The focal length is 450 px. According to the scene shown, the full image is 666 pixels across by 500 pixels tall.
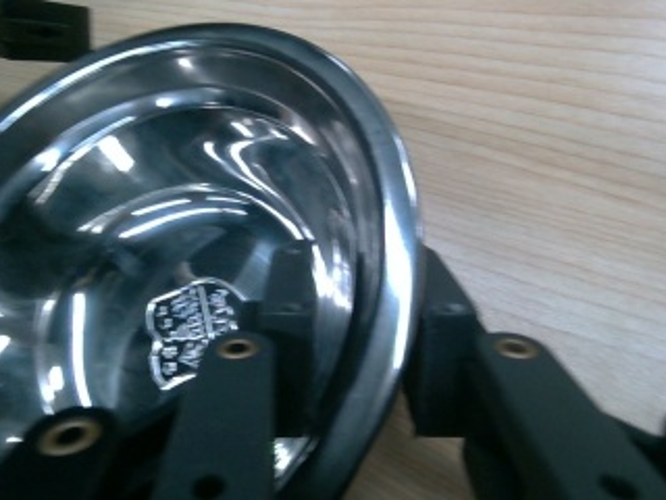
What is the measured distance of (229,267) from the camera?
118 mm

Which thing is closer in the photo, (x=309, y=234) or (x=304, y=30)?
(x=309, y=234)

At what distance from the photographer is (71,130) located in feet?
0.440

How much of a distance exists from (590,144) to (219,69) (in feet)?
0.329

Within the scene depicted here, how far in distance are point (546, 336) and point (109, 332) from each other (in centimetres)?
11.1

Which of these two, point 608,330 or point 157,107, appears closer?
point 608,330

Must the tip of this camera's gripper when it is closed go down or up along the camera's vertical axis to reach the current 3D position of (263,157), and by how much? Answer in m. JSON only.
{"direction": "up", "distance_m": 0.031}

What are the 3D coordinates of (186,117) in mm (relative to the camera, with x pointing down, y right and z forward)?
(-38, -42, 128)

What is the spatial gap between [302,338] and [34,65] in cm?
25.1

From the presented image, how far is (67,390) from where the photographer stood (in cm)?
11.4

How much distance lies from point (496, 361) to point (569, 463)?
0.062 ft

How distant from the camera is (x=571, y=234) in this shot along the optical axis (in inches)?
4.54

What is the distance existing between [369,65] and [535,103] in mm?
58

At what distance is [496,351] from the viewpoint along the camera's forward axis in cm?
6.7

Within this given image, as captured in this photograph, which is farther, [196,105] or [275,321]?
[196,105]

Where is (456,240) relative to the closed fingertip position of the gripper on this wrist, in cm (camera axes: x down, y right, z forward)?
(-0.9, 2.9, 1.0)

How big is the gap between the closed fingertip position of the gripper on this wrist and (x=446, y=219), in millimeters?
34

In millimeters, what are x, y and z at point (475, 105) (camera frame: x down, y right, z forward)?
(-45, 44, 141)

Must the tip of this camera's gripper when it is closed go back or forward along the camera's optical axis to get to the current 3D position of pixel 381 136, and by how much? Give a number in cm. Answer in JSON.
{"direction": "back", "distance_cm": 3.0}

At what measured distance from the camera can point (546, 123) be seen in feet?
0.431

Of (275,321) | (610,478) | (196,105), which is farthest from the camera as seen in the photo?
(196,105)

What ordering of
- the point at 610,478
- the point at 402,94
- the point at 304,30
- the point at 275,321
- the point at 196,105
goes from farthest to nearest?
the point at 304,30 → the point at 402,94 → the point at 196,105 → the point at 275,321 → the point at 610,478

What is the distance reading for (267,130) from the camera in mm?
117

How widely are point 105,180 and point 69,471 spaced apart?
10.9 cm

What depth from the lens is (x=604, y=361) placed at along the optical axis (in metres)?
0.101

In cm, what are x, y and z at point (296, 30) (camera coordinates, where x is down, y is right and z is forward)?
(-8.9, -1.5, 18.1)

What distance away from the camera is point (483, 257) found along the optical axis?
119 millimetres
